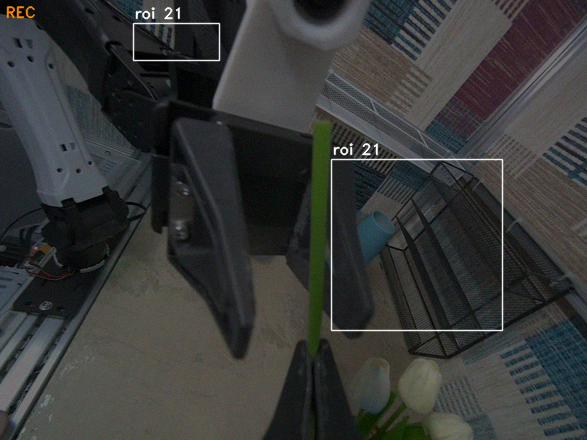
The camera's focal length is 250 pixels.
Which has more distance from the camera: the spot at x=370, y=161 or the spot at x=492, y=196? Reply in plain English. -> Ranking the spot at x=492, y=196 and the spot at x=370, y=161 by depth, the farther comes out as the spot at x=370, y=161.
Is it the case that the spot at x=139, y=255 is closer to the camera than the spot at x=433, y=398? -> No
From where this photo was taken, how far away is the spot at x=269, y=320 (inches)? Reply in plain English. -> From the look of it, the spot at x=269, y=320 is 21.2 inches from the camera.
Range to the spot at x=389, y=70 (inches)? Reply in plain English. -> The estimated depth of the spot at x=389, y=70 from the camera is 22.2 inches.
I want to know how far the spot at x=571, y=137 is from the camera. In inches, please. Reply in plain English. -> The range from the camera to the spot at x=571, y=137 is 18.8 inches.
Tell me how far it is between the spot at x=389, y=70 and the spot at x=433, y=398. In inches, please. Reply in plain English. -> The 3D distance between the spot at x=389, y=70 and the spot at x=433, y=398 comes to 23.5 inches.
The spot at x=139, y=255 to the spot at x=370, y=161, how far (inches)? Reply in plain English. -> The Euclidean distance from the spot at x=139, y=255 to the spot at x=370, y=161 measures 24.1 inches.
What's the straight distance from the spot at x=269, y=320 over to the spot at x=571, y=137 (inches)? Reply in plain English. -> The segment joining the spot at x=269, y=320 and the spot at x=571, y=137 has a length of 28.9 inches.
